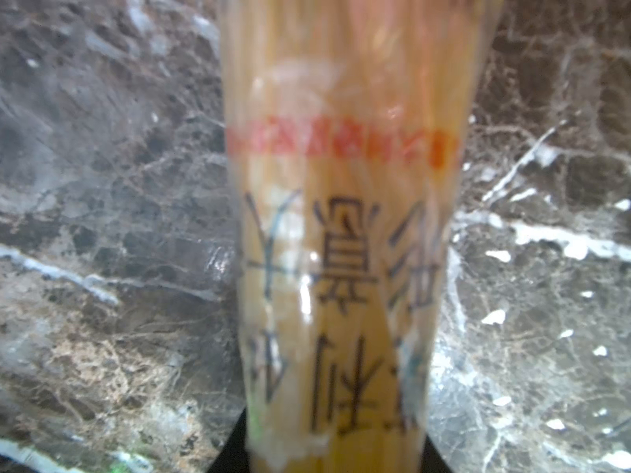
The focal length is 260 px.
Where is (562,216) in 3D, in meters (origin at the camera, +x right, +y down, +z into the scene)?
(0.083, -0.006, 0.085)

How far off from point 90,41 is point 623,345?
202mm

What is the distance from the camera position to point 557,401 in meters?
0.100

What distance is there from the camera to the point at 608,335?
9.3 centimetres

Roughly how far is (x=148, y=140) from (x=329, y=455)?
93 mm

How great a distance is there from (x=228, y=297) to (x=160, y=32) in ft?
0.257

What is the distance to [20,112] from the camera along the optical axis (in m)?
0.084

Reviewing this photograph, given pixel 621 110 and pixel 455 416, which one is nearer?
pixel 621 110

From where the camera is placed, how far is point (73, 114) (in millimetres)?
84

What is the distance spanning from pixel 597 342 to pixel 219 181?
145 mm

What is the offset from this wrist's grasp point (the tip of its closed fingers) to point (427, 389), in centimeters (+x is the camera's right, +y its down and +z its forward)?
(3.8, 0.6, 0.3)

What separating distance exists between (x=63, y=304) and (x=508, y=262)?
15.6cm

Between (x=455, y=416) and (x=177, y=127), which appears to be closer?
(x=177, y=127)

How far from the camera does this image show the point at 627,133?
7.8 cm

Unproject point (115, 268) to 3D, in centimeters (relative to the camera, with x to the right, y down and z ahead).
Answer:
(-6.8, 1.0, 9.4)

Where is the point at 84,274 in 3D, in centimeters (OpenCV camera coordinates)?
(-7.9, 1.2, 9.5)

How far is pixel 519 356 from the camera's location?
97mm

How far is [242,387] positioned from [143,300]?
4.6cm

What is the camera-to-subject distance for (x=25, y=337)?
0.335 feet

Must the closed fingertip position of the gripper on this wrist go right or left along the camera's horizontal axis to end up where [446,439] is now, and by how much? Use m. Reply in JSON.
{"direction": "right", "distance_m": 0.048}

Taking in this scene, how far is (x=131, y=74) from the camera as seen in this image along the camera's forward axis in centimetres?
8.0

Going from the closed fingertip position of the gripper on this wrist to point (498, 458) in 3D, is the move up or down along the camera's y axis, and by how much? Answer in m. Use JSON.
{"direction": "down", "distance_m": 0.037}

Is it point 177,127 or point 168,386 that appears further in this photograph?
point 168,386

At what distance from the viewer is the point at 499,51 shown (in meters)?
0.075

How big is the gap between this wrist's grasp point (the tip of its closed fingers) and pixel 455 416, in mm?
54
